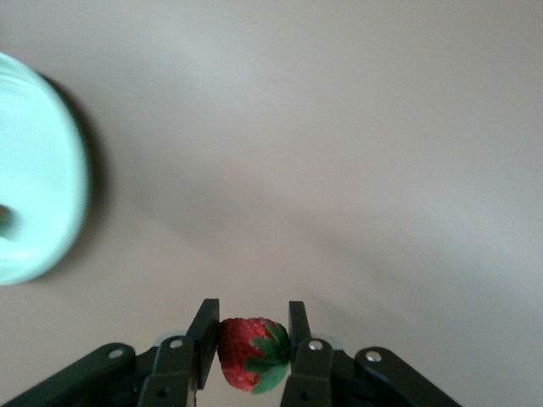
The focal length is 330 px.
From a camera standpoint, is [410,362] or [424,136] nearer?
[424,136]

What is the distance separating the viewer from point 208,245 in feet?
0.911

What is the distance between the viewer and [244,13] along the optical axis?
0.251 meters

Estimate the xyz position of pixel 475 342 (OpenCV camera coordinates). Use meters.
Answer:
(0.158, 0.106, 0.255)

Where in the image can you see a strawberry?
(249, 352)

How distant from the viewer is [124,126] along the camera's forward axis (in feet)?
0.905

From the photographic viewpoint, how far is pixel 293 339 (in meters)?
0.127

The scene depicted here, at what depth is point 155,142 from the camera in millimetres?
274

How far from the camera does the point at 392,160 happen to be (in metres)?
0.247

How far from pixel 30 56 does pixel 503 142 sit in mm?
387

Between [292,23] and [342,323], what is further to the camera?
[342,323]

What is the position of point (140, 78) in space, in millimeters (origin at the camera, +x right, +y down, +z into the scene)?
(-110, -106, 269)

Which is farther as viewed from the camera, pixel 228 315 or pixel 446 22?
pixel 228 315

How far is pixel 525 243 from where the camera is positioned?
0.240m

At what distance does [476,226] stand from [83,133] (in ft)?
1.076

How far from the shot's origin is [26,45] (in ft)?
0.919

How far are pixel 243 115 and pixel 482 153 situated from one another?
0.181 m

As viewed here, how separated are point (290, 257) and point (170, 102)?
160mm
